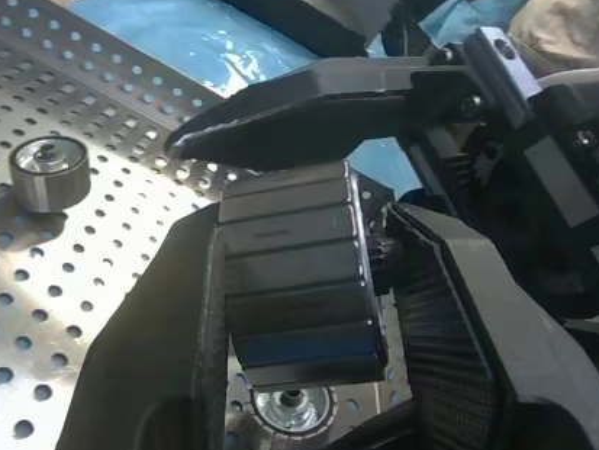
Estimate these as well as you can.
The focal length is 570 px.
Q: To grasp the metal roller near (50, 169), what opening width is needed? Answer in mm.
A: approximately 34 mm
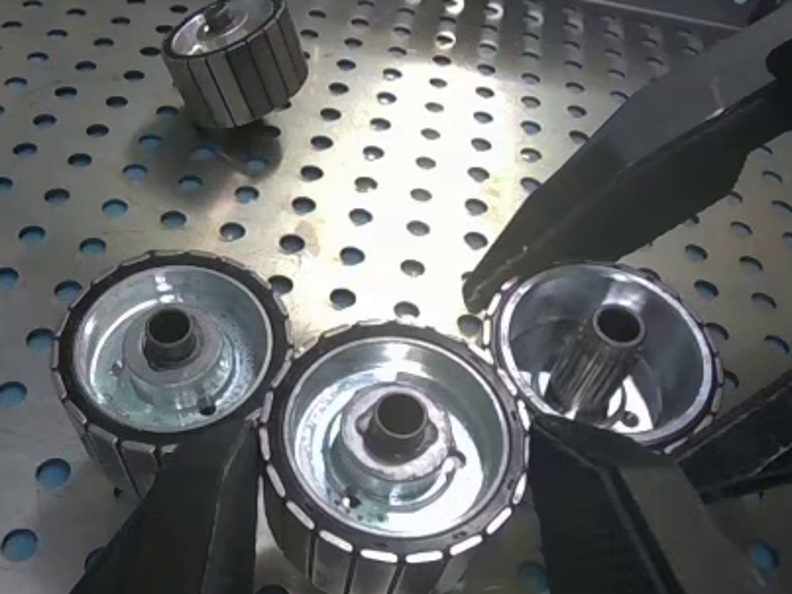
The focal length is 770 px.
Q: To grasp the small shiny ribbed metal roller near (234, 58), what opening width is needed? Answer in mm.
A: approximately 34 mm
